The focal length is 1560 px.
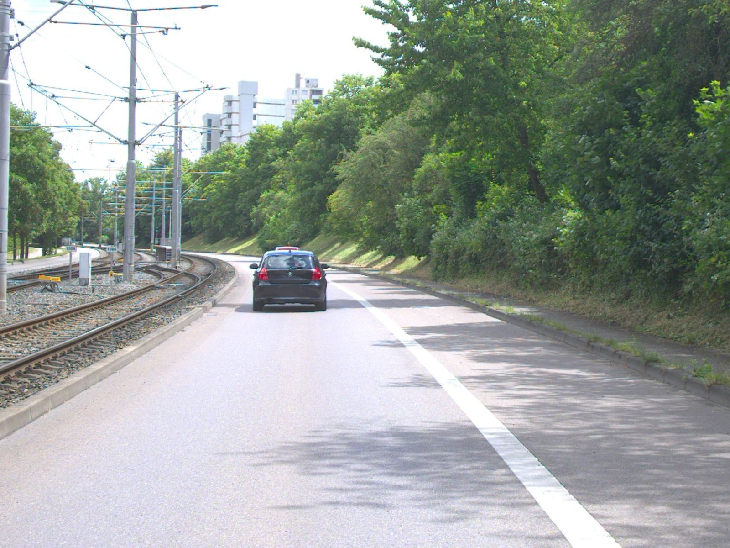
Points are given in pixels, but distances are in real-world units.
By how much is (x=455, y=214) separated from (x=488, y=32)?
23036mm

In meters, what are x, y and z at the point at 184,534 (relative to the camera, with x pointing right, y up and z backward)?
(-0.97, -1.39, -8.42)

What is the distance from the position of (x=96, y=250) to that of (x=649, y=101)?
28.2 meters

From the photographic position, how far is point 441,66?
40.7 meters

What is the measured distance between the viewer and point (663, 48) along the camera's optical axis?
26187mm

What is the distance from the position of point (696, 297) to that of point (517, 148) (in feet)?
67.3

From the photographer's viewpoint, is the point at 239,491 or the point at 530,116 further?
the point at 530,116

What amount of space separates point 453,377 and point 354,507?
29.7ft

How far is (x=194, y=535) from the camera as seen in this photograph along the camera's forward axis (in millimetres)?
8367

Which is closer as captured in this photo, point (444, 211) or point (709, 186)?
point (709, 186)

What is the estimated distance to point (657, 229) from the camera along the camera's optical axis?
2570 centimetres

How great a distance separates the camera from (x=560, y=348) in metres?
23.8

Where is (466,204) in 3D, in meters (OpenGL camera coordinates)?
(4.40, 2.96, -67.61)

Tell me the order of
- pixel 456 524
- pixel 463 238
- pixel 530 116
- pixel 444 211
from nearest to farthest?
pixel 456 524 → pixel 530 116 → pixel 463 238 → pixel 444 211

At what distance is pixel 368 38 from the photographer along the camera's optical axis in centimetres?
4266

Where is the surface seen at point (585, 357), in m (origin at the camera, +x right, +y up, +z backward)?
(3.06, -1.16, -21.71)

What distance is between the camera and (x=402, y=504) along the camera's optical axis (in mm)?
9489

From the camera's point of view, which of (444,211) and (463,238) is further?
(444,211)

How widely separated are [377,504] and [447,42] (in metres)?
33.8

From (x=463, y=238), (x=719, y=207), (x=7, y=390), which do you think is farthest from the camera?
(x=463, y=238)

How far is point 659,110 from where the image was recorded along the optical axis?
2745 centimetres

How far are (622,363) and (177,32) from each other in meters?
14.5

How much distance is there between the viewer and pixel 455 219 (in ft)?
211
